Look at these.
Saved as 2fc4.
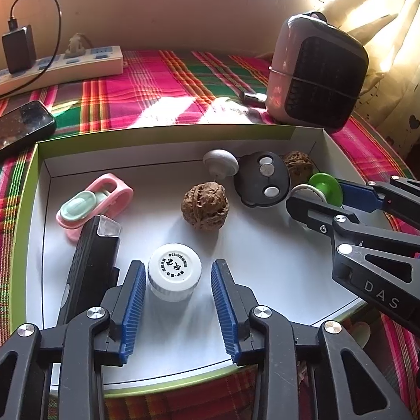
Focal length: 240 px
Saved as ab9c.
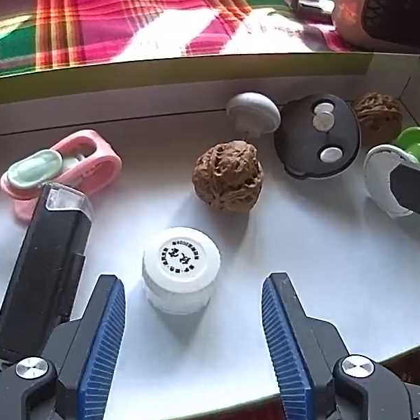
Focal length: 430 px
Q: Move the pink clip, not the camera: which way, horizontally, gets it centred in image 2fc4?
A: Right
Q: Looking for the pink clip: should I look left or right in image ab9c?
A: Left
